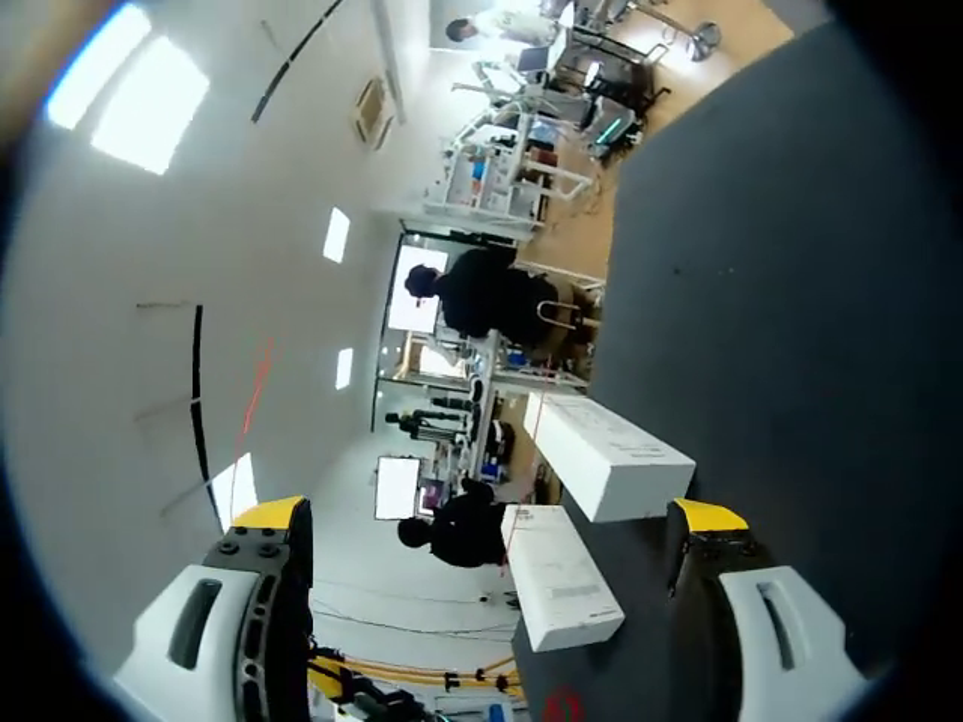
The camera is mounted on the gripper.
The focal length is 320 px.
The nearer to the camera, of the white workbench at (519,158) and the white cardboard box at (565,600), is the white cardboard box.
